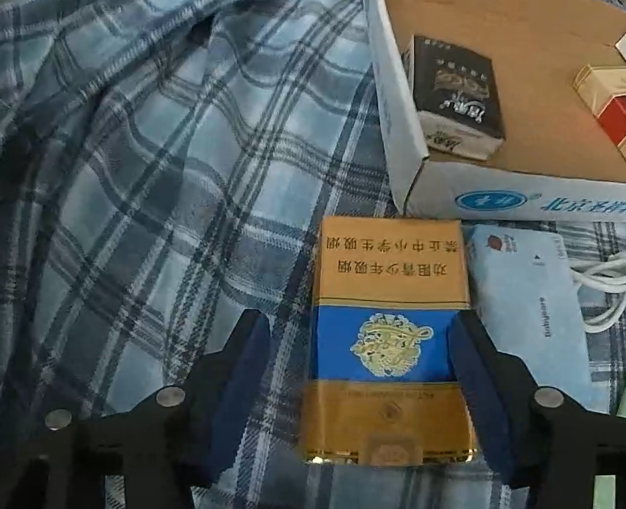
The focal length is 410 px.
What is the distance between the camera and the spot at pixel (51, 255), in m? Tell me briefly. The spot at pixel (51, 255) is at a depth of 0.141 meters.
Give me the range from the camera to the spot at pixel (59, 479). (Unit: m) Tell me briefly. The z-distance from the camera to the spot at pixel (59, 479) is 0.053 meters.
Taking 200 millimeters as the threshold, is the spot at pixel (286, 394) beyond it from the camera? no
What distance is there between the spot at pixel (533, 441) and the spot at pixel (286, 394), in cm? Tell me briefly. Going straight from the spot at pixel (533, 441) to the spot at pixel (286, 394) covers 9.1 centimeters.
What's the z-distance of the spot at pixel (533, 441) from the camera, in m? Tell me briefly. From the viewpoint of this photo, the spot at pixel (533, 441) is 0.064 meters away.
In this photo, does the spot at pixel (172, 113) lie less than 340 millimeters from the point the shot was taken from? yes
